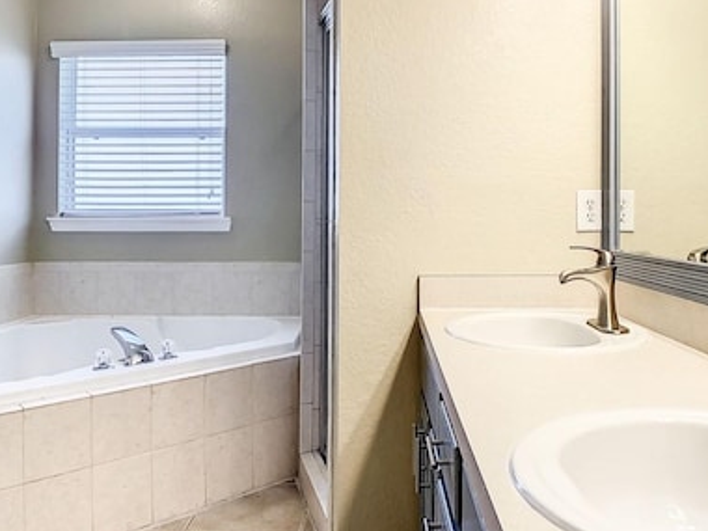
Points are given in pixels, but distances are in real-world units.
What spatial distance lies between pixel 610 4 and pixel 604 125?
0.34 meters

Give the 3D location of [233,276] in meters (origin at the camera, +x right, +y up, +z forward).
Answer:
(-0.64, -0.05, 3.18)

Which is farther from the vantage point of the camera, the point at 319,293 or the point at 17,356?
the point at 17,356

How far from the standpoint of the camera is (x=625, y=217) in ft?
5.36

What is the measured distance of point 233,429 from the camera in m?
2.39

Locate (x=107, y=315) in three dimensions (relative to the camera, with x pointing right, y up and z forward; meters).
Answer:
(-1.30, -0.25, 3.16)

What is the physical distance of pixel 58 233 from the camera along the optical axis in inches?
125

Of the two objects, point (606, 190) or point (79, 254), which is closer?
point (606, 190)

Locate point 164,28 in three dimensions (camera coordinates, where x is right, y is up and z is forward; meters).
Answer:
(-1.01, 1.27, 3.08)

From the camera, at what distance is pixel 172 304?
318 centimetres

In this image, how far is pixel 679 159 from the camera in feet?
4.49

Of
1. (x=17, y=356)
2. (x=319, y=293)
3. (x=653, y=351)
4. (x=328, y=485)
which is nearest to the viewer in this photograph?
(x=653, y=351)

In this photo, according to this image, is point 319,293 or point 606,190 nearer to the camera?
point 606,190

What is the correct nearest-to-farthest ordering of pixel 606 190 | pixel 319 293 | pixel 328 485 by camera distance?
1. pixel 606 190
2. pixel 328 485
3. pixel 319 293

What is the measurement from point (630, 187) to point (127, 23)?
107 inches

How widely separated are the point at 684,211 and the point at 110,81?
2.88 meters

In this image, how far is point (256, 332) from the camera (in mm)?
3039

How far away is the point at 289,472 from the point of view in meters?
2.56

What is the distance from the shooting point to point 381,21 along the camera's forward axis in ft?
5.47

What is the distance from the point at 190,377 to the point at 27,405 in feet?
1.79

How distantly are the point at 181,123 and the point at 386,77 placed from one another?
1.81m

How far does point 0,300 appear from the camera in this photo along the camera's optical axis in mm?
2932

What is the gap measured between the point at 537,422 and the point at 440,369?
32cm
